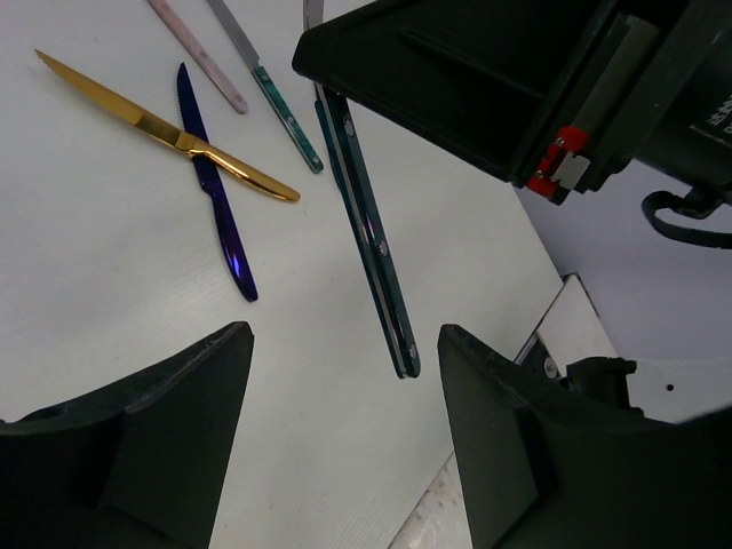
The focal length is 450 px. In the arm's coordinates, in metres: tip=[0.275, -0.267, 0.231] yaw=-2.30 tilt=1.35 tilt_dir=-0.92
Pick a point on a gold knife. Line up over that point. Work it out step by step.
Gold knife: pixel (187, 143)
Where the gripper would land: (157, 399)
Error right in the image ≈ -0.015 m, ignoring height (the point only appears right of the landing spot because of the viewpoint)
Error up in the image ≈ 0.196 m
Image right, in the arm's axes = (cos(yaw), sin(yaw)) = (cos(-2.30), sin(-2.30)) = (-0.666, -0.746)
Image up, in the arm's axes = (-sin(yaw), cos(yaw)) = (0.746, -0.666)
Move = error right * image right + error up * image up = -0.015 * (-0.666, -0.746) + 0.196 * (0.746, -0.666) = (0.156, -0.119) m
Goal = tip + move = (0.275, -0.267) + (0.156, -0.119) = (0.431, -0.386) m
Length of the move = sqrt(0.156^2 + (-0.119)^2) = 0.196 m
Already lined up (within 0.02 m)? 0.196 >= 0.02, so no
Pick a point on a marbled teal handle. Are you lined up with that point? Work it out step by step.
Marbled teal handle: pixel (260, 74)
Where the gripper would land: (157, 399)
Error right in the image ≈ 0.036 m
Error up in the image ≈ 0.303 m
Image right, in the arm's axes = (cos(yaw), sin(yaw)) = (cos(-2.30), sin(-2.30)) = (-0.666, -0.746)
Image up, in the arm's axes = (-sin(yaw), cos(yaw)) = (0.746, -0.666)
Move = error right * image right + error up * image up = 0.036 * (-0.666, -0.746) + 0.303 * (0.746, -0.666) = (0.202, -0.229) m
Goal = tip + move = (0.275, -0.267) + (0.202, -0.229) = (0.477, -0.496) m
Length of the move = sqrt(0.202^2 + (-0.229)^2) = 0.305 m
Lined up (within 0.02 m)? 0.305 >= 0.02, so no
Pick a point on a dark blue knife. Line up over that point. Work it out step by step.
Dark blue knife: pixel (207, 172)
Where the gripper would land: (157, 399)
Error right in the image ≈ 0.006 m
Error up in the image ≈ 0.181 m
Image right, in the arm's axes = (cos(yaw), sin(yaw)) = (cos(-2.30), sin(-2.30)) = (-0.666, -0.746)
Image up, in the arm's axes = (-sin(yaw), cos(yaw)) = (0.746, -0.666)
Move = error right * image right + error up * image up = 0.006 * (-0.666, -0.746) + 0.181 * (0.746, -0.666) = (0.131, -0.125) m
Goal = tip + move = (0.275, -0.267) + (0.131, -0.125) = (0.406, -0.392) m
Length of the move = sqrt(0.131^2 + (-0.125)^2) = 0.181 m
Already lined up (within 0.02 m)? 0.181 >= 0.02, so no
